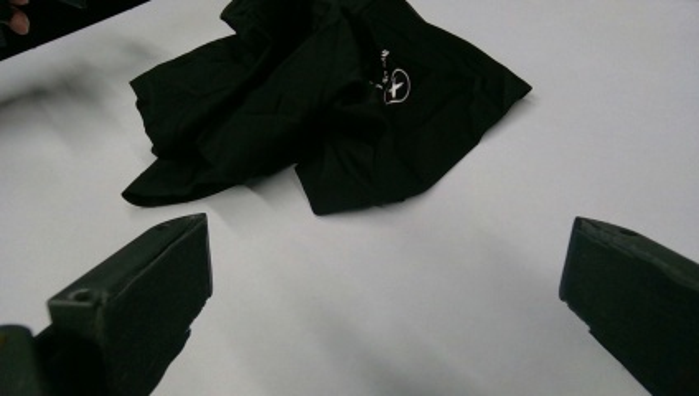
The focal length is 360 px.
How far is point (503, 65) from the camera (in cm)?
26.0
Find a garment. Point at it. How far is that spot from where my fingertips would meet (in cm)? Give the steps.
Where the fingertips would meet: pixel (377, 218), depth ≈ 11.2 cm
Garment: pixel (330, 106), depth ≈ 19.3 cm
Ahead = object depth - fingertip depth = 19.3 - 11.2 = 8.1 cm
Right of the fingertips ≈ -1.9 cm
Down from the fingertips ≈ -5.6 cm
Total distance = sqrt(ahead^2 + right^2 + down^2) = sqrt(8.1^2 + (-1.9)^2 + (-5.6)^2) = 10.0 cm
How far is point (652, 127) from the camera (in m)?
0.197
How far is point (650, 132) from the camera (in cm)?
19.5
